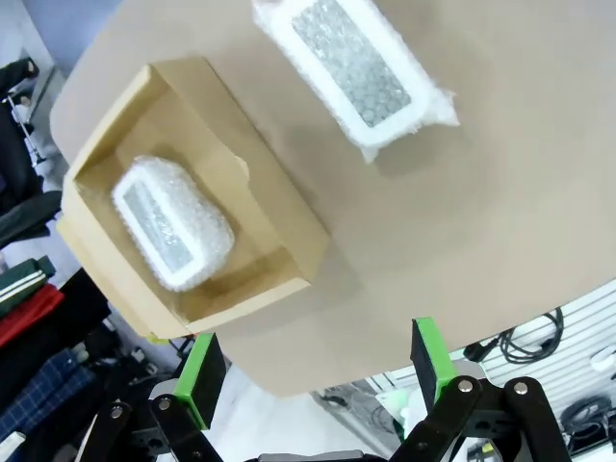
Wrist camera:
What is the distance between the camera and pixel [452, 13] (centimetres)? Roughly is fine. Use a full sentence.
Pixel [452, 13] is at a depth of 25 cm.

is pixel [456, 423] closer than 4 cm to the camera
no

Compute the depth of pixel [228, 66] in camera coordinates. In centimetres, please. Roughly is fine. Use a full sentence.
Measured from the camera, pixel [228, 66] is 32 cm away.

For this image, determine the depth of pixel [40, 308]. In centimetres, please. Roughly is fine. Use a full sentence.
Pixel [40, 308] has a depth from the camera of 98 cm.

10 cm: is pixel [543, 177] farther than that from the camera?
yes

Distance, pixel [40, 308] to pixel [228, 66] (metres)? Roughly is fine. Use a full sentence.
The actual distance between pixel [40, 308] and pixel [228, 66] is close to 1.19 m.

